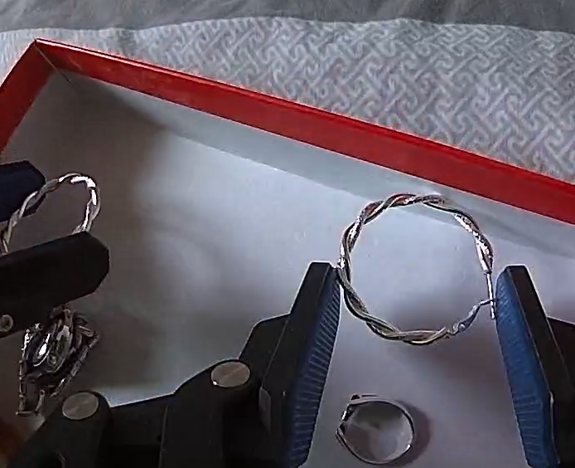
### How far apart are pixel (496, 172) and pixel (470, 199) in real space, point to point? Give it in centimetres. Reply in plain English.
Roughly 1.6 cm in a straight line.

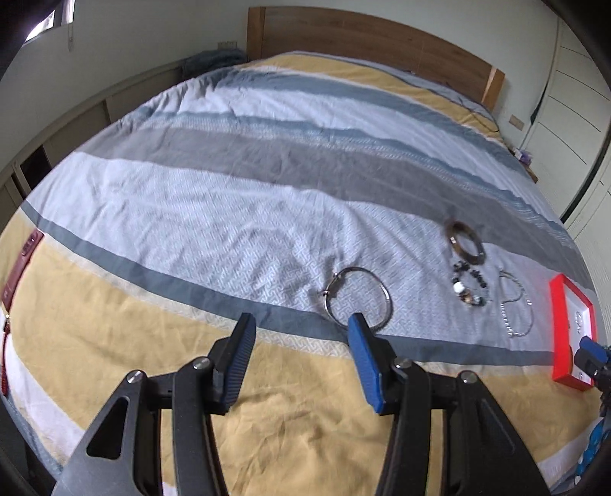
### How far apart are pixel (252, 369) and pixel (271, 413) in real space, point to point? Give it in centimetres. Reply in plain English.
Roughly 4.0 cm in a straight line.

